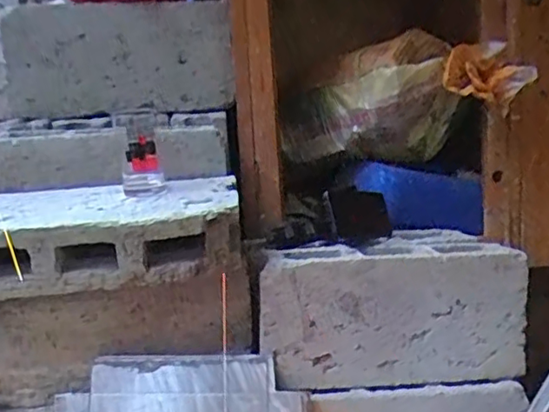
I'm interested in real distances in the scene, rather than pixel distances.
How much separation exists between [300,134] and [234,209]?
344 mm

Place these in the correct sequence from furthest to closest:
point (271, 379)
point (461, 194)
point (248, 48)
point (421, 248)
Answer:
point (461, 194)
point (248, 48)
point (421, 248)
point (271, 379)

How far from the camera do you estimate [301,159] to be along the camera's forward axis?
111.8cm

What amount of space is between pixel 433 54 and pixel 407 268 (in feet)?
1.518

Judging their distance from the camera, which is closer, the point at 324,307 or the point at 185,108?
the point at 324,307

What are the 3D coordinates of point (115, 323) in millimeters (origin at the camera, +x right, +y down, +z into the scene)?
(-226, 167, 847)

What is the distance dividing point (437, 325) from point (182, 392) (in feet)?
1.251

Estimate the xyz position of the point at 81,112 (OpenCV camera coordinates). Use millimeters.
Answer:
(-350, -169, 1081)

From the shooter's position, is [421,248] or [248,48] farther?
[248,48]

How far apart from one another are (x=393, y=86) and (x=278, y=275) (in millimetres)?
396

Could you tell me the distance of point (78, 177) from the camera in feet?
3.047

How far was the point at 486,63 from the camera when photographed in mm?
1030

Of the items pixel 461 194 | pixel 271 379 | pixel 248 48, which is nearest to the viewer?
pixel 271 379

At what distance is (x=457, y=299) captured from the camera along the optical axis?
86.2 centimetres

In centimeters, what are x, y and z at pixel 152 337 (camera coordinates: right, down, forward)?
(-17.6, 19.0, 85.7)

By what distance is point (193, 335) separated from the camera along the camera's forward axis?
0.874 m

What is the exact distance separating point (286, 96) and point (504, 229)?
1.557 ft

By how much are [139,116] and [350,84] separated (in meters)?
0.386

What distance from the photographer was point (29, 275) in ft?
2.596

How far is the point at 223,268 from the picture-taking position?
32.55 inches

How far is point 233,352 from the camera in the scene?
2.850 feet

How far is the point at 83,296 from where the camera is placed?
0.816 meters

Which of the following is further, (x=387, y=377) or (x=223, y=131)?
(x=223, y=131)
